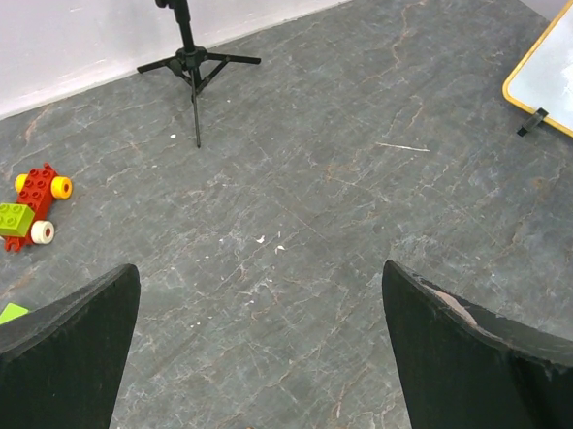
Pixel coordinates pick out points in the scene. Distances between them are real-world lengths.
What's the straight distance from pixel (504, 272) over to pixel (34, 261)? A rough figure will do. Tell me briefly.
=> Going straight from pixel (504, 272) to pixel (34, 261) covers 531 mm.
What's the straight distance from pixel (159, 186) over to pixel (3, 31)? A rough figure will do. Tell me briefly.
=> Going straight from pixel (159, 186) to pixel (3, 31) covers 291 mm.
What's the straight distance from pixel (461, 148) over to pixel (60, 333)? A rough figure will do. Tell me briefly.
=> Going straight from pixel (461, 148) to pixel (60, 333) covers 561 mm.
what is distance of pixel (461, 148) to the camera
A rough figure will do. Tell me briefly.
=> The distance between the lens and pixel (461, 148) is 563 mm.
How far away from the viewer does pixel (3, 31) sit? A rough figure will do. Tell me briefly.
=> The image puts pixel (3, 31) at a depth of 527 mm.
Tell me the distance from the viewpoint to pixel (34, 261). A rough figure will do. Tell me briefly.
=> Along the camera's viewing axis, pixel (34, 261) is 467 mm out.
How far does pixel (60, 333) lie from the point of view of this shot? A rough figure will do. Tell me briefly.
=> The depth of pixel (60, 333) is 87 mm.
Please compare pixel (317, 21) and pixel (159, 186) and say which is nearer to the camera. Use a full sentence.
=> In the depth comparison of pixel (317, 21) and pixel (159, 186), the closer one is pixel (159, 186).
